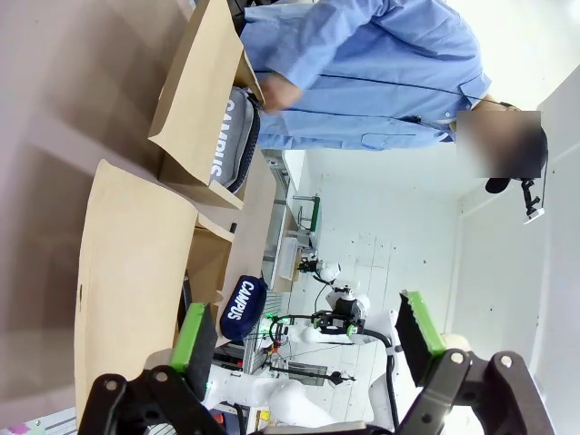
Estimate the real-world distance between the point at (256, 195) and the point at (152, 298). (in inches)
28.1 in
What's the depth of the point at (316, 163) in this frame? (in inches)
140.5 in
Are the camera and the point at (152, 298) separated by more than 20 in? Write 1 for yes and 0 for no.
0
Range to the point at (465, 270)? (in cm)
337.2 cm
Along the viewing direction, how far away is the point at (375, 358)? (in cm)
304.0 cm
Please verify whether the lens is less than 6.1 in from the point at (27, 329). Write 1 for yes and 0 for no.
0
